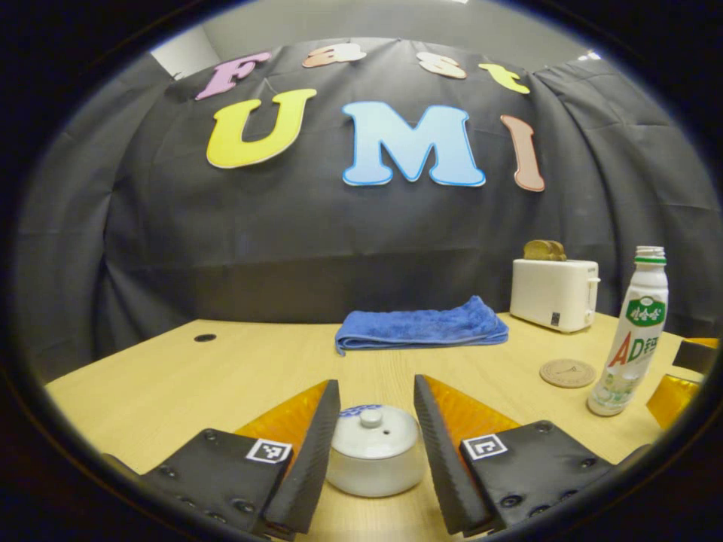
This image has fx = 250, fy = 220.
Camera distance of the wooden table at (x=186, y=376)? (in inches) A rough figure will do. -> I'd say 11 in.
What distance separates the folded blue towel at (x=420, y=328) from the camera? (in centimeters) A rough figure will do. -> Roughly 45 cm from the viewpoint.
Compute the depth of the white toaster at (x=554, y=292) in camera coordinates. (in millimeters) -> Roughly 408 mm from the viewpoint.
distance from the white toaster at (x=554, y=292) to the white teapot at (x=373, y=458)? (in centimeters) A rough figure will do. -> Approximately 53 cm.
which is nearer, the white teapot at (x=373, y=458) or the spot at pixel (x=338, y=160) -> That's the white teapot at (x=373, y=458).
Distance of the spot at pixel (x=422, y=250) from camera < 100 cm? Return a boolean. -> true
